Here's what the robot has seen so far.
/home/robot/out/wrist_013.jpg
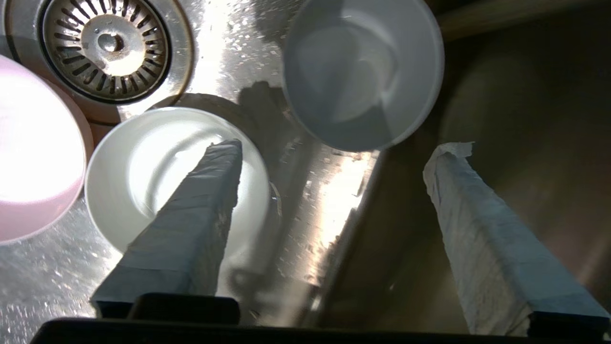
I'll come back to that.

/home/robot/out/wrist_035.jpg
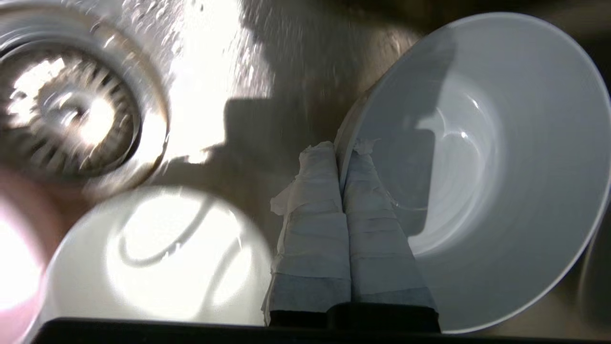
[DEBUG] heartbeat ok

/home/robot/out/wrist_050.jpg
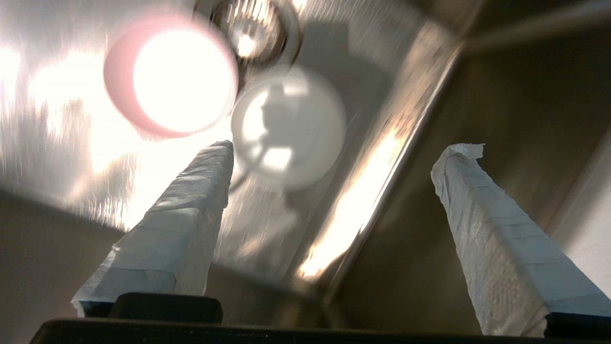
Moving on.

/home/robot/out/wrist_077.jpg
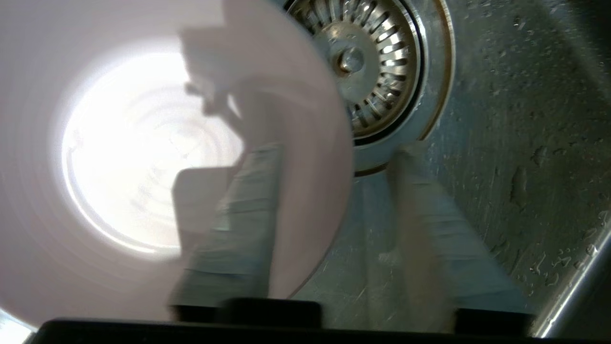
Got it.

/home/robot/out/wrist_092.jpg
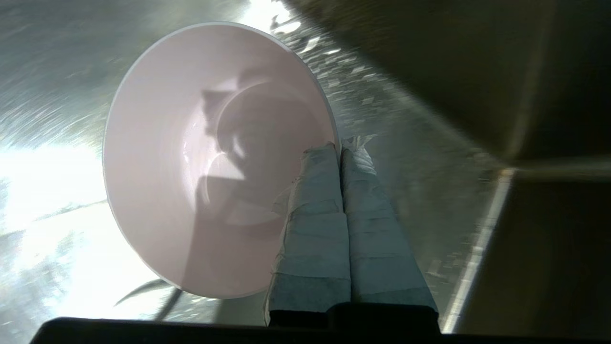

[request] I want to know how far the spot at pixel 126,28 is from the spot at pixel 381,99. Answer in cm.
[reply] 19.8cm
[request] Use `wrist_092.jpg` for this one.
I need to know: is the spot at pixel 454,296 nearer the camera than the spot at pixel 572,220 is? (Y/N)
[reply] N
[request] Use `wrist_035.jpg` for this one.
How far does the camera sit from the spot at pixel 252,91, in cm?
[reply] 21.7cm
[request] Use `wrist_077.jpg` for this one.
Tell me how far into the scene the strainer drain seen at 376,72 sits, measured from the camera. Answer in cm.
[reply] 16.6cm
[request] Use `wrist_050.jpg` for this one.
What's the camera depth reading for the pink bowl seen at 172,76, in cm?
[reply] 33.2cm
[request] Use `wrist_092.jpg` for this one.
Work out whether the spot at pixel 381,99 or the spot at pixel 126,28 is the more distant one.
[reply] the spot at pixel 381,99
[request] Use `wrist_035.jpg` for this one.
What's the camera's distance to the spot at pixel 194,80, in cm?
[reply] 20.8cm
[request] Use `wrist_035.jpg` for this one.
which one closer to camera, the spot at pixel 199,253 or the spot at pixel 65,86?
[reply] the spot at pixel 65,86
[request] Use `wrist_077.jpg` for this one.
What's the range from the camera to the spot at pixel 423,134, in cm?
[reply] 17.9cm
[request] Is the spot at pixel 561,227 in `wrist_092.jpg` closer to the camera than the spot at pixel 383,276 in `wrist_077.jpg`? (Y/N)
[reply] N
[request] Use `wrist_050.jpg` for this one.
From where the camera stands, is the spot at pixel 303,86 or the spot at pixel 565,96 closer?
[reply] the spot at pixel 565,96
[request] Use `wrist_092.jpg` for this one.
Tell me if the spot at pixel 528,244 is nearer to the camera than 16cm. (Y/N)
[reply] N
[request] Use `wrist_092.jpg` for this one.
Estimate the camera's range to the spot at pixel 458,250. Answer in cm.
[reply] 28.4cm
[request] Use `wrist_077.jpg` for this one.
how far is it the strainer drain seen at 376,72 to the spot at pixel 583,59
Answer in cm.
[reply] 14.9cm
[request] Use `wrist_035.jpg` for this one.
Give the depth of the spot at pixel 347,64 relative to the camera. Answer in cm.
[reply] 22.6cm
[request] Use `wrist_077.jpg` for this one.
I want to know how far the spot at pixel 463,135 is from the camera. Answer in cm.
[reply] 18.6cm
